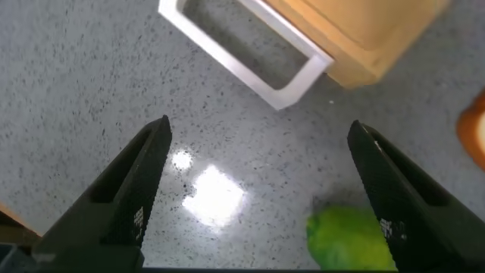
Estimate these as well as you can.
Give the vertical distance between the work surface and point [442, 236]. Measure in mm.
approx. 182 mm
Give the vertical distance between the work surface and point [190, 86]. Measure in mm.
approx. 0 mm
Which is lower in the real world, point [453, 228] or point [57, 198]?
point [57, 198]
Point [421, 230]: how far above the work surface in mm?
approx. 175 mm
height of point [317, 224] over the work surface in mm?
approx. 38 mm
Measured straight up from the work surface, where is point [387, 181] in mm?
approx. 155 mm
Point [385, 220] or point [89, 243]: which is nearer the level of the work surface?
point [385, 220]
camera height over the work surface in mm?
approx. 251 mm
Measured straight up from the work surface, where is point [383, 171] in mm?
approx. 152 mm
